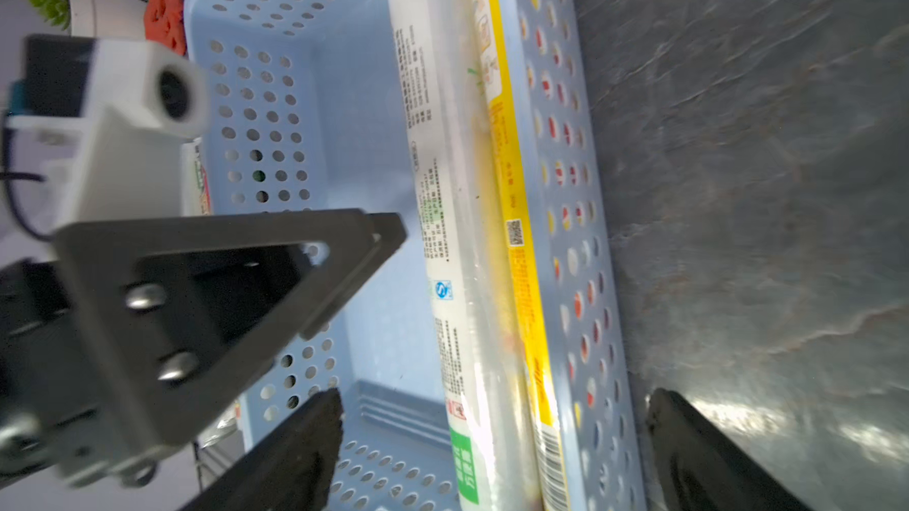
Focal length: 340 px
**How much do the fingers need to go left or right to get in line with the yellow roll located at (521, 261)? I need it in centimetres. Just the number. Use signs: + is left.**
-1.2

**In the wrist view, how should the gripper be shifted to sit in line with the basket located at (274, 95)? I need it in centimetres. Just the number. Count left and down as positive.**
[+17.5, -4.8]

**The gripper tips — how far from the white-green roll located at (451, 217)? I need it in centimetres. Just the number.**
8.4

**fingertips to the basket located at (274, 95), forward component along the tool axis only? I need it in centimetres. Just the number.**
22.2

